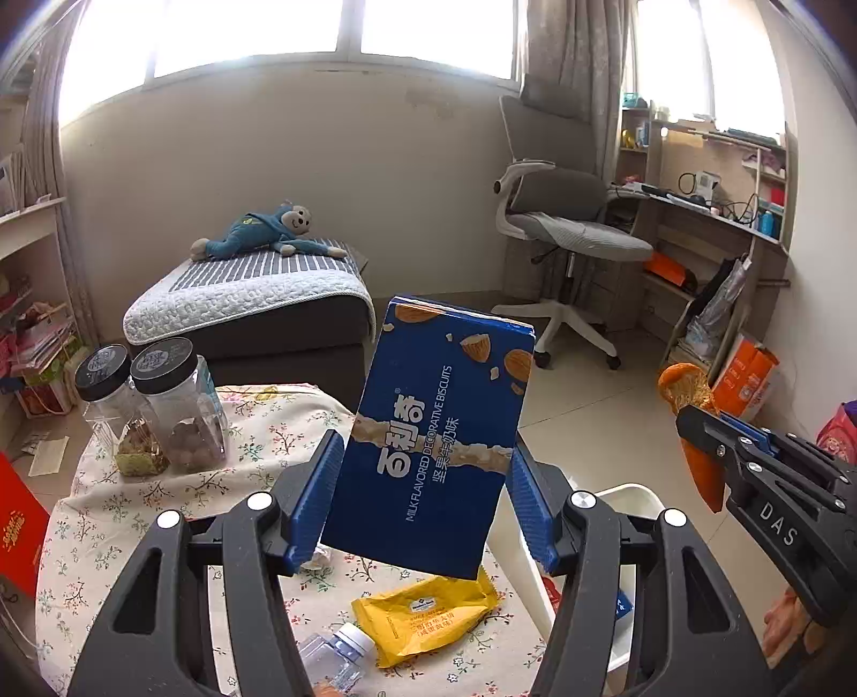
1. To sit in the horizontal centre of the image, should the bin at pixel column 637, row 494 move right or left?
left
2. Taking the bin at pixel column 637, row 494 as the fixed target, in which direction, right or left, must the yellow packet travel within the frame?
right
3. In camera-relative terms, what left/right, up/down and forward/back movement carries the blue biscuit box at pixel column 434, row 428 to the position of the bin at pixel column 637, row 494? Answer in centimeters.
right 29.3 centimetres / down 16.8 centimetres / forward 25.2 centimetres
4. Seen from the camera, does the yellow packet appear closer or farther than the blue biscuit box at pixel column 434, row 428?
farther
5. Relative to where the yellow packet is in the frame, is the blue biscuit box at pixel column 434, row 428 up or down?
up
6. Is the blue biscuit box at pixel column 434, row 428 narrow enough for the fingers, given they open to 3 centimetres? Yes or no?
no
